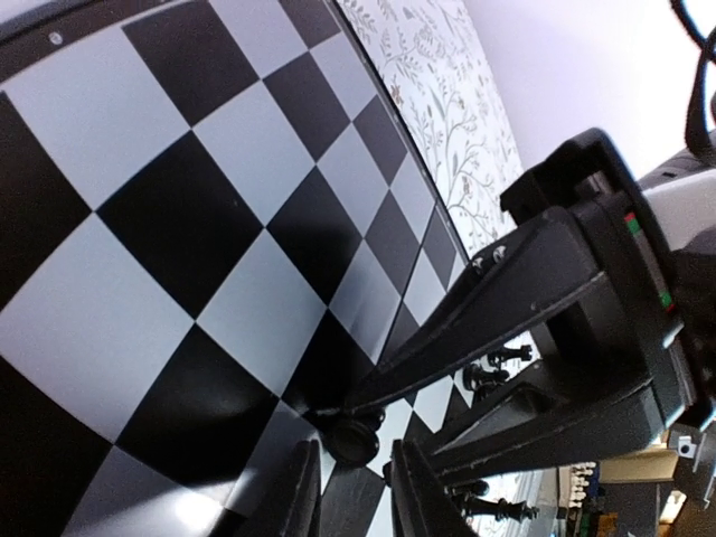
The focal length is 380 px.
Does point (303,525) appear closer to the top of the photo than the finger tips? No.
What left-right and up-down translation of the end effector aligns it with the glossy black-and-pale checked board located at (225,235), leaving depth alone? Left: 3.1 cm, up: 5.6 cm.
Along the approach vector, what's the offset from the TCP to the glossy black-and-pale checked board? 1.9 cm.
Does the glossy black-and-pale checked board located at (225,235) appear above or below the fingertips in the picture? Above.
